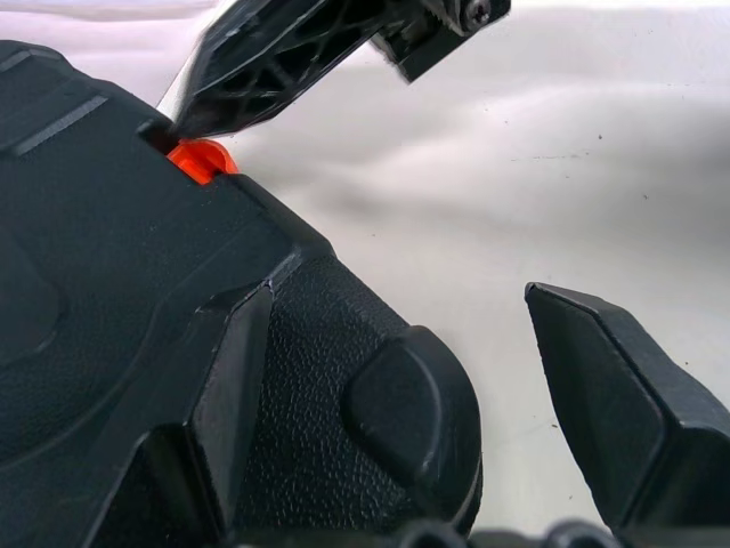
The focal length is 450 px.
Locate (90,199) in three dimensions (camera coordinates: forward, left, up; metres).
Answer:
(0.126, 0.078, 0.022)

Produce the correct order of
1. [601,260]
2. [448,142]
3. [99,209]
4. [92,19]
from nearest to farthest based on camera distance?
[99,209] → [601,260] → [448,142] → [92,19]

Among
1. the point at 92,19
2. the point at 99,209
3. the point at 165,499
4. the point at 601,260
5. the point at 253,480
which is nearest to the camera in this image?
the point at 165,499

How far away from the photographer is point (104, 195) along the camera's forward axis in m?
0.13

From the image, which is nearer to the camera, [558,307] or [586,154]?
[558,307]

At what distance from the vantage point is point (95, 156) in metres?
0.13

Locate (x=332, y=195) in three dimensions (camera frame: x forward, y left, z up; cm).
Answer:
(18.0, 1.3, 3.2)

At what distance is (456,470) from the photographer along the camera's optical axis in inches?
3.29

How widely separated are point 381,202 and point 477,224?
3.8 centimetres

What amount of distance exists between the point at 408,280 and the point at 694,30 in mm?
210

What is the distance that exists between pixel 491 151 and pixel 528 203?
1.22 inches

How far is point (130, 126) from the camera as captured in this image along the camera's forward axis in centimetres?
13.9

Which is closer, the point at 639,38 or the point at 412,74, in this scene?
the point at 412,74

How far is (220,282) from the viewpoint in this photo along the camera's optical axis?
10.9 cm

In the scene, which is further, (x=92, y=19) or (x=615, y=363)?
(x=92, y=19)

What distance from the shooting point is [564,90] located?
0.21 meters

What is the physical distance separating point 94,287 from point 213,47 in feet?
0.23

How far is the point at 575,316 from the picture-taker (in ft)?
0.27

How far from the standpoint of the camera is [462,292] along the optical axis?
154mm

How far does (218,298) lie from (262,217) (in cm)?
3.3

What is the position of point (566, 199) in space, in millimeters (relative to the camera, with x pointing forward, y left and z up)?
(175, -79, 30)

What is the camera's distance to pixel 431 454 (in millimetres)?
82

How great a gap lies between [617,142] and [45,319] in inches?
8.39
